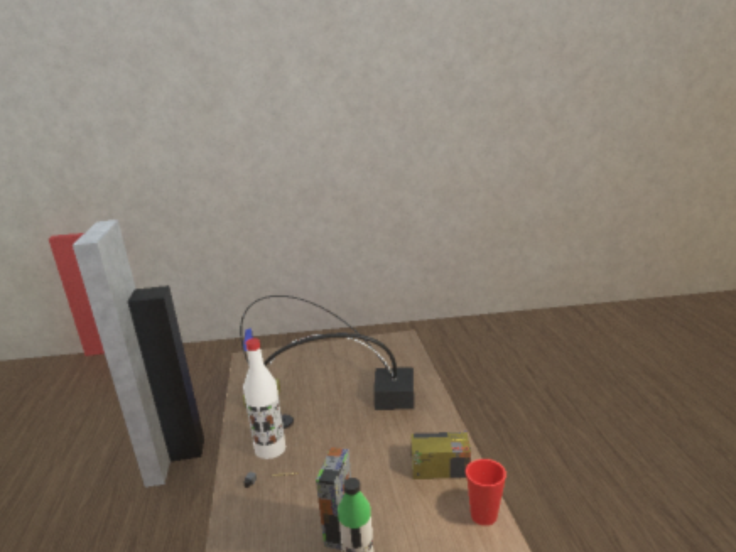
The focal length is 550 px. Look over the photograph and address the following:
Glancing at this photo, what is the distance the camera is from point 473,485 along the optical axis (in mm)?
1037

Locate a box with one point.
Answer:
(331, 493)

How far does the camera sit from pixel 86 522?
2.286 m

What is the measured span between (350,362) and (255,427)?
1.595ft

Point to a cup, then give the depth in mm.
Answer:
(485, 495), 1033 mm

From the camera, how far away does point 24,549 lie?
2169mm

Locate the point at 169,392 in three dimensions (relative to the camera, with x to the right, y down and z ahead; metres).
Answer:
(-0.906, 0.544, 2.483)

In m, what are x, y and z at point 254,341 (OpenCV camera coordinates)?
(-0.256, 0.154, 1.225)

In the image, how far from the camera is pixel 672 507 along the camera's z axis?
85.70 inches

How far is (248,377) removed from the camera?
1241 millimetres

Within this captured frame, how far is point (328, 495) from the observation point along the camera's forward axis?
0.991 meters

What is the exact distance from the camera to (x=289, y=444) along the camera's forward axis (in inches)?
52.96

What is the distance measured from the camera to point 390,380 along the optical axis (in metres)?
1.481

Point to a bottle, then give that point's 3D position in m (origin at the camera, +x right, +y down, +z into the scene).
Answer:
(262, 405), at (-0.243, 0.304, 1.246)
